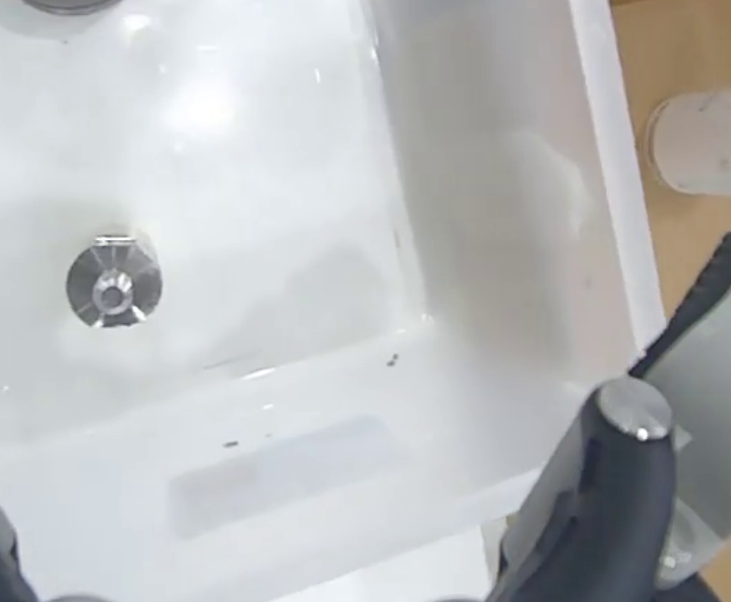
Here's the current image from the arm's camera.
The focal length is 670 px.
The surface at (379, 109) has a depth from the camera of 9 inches.
The actual distance between the surface at (488, 137) and the surface at (728, 147) is close to 4 inches.
The surface at (728, 147) has a depth from the camera of 9 inches.
Taking depth into account, the surface at (21, 122) and the surface at (209, 24) are 3 inches apart.
